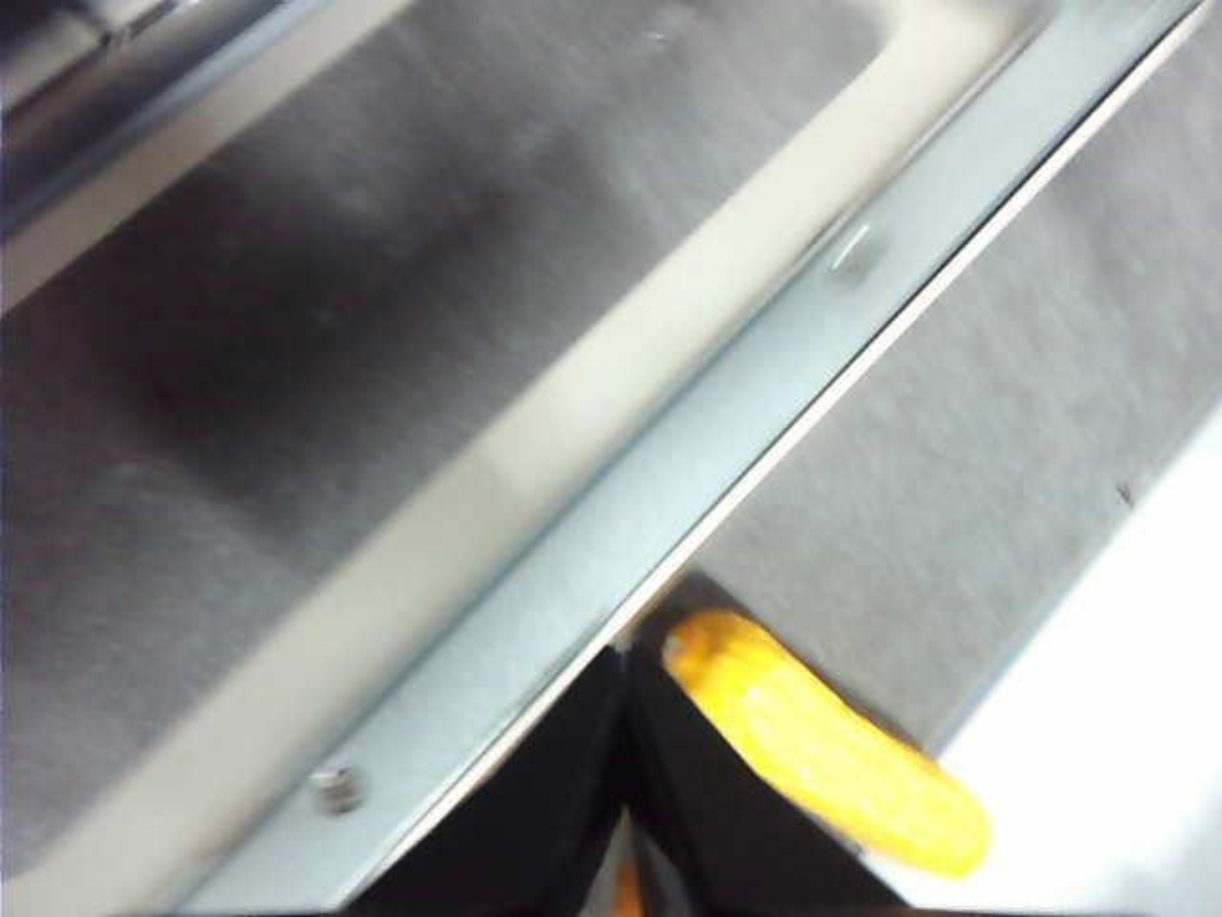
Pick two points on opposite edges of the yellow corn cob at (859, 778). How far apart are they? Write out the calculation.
Physical span ≈ 12.4 cm
Edges: (670, 631), (973, 867)
Span in the image = √((973 - 670)² + (867 - 631)²) = 384 px
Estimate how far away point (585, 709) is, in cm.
10.0
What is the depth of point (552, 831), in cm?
7.7
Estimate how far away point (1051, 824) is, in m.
0.321
